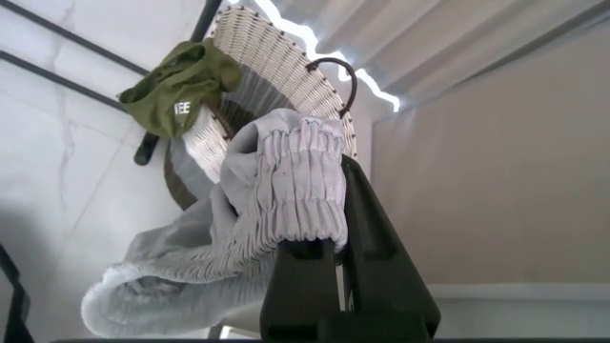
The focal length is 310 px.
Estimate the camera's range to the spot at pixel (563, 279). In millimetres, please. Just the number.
767
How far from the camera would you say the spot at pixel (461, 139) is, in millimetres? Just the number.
1143
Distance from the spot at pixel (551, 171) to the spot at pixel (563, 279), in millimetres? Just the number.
303
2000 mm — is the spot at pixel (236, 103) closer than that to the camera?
yes
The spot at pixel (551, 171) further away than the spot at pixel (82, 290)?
yes
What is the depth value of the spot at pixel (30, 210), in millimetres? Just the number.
716
